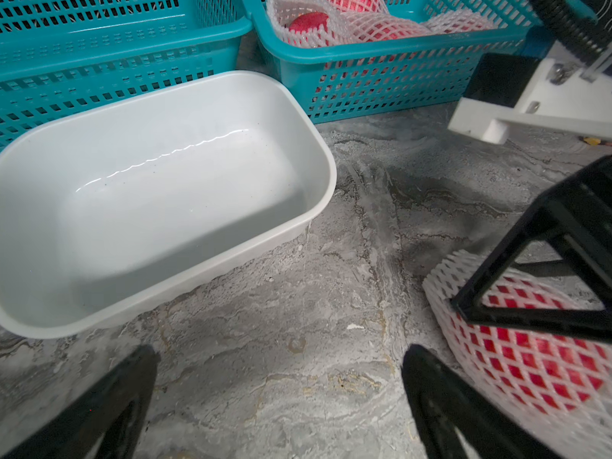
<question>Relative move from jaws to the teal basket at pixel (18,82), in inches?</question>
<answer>left 7.7 inches, up 3.4 inches and forward 5.8 inches</answer>
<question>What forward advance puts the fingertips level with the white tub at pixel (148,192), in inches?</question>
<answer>6.9 inches</answer>
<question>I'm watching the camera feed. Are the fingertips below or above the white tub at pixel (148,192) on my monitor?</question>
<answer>below</answer>
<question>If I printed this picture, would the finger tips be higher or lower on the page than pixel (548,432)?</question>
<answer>higher</answer>
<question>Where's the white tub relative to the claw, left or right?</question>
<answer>left</answer>
